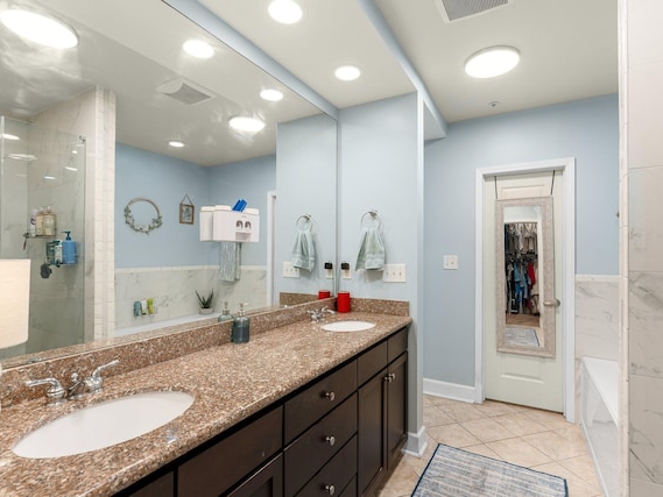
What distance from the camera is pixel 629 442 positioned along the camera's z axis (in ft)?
3.05

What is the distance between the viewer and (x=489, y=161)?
2.93 m

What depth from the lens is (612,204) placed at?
97.0 inches

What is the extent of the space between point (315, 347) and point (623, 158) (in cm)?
129

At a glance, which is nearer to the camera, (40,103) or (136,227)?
(40,103)

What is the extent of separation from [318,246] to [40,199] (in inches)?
62.6

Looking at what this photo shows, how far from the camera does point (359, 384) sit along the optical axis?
5.19ft

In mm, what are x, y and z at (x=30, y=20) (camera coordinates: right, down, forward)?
(-912, -695, 1100)

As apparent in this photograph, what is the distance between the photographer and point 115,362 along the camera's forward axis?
1.16 m

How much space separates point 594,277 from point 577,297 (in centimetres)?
19

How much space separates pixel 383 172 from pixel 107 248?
1.70 metres

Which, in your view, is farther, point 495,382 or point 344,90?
point 495,382

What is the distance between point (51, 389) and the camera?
100 centimetres

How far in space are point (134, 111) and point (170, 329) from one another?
0.87 meters

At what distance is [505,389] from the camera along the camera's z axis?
2.93 metres

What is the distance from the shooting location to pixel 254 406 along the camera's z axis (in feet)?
3.11

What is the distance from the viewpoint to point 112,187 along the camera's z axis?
1.29 meters

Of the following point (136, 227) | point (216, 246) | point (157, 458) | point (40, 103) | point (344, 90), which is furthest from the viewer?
point (344, 90)

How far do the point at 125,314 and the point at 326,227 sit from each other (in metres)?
1.44

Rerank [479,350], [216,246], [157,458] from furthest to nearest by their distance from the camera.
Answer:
[479,350], [216,246], [157,458]

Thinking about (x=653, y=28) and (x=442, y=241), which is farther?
(x=442, y=241)

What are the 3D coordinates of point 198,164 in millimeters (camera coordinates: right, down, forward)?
(-595, -378, 1592)

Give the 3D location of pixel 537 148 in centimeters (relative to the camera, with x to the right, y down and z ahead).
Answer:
(168, -81, 274)
